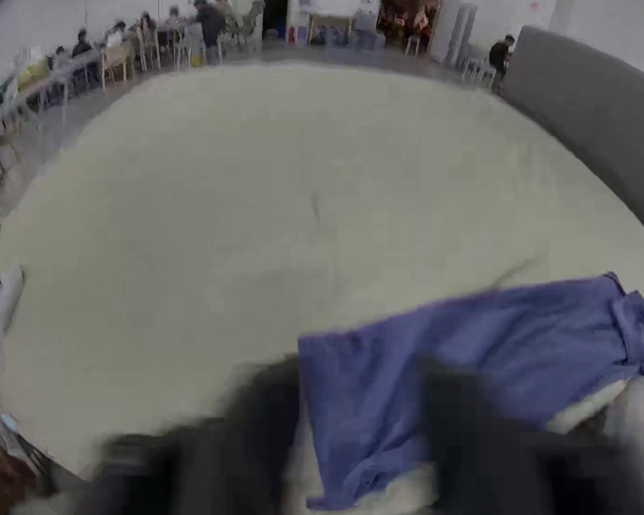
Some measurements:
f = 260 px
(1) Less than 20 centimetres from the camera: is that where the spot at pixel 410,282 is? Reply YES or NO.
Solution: NO.
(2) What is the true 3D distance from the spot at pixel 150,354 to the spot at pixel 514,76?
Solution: About 176.7 centimetres apart.
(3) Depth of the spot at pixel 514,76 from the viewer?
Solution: Roughly 92.8 centimetres from the viewpoint.
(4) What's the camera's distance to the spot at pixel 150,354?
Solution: Approximately 24.9 centimetres.
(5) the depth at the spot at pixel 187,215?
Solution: That's 38.7 centimetres.
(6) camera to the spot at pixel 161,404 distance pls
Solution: Somewhere near 21.7 centimetres.
